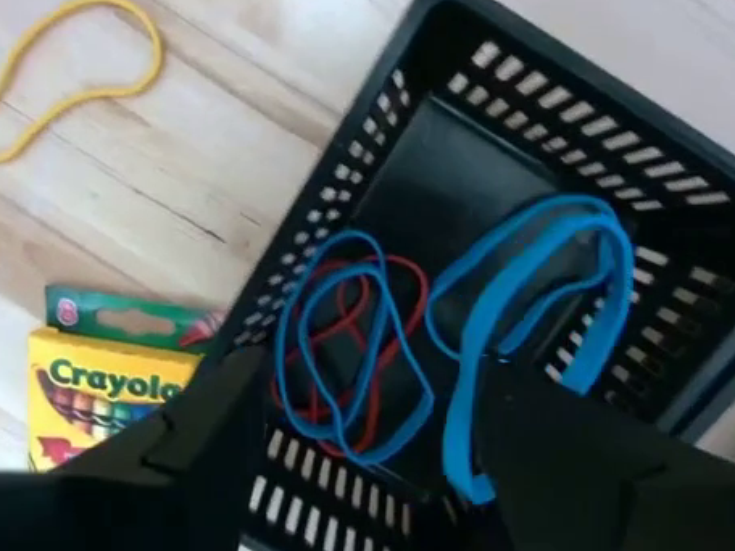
Which image half, right or left, should the arm drop a lid in so it is on the other side from the part of the yellow-green crayon box at (100,381)?
(A) left
(B) right
-> (B) right
Suppose two copies of the yellow-green crayon box at (100,381) slid sideways at the same speed in opposite directions. Which way, left or right, is the one that exits the photo last going?
(A) right
(B) left
-> (A) right
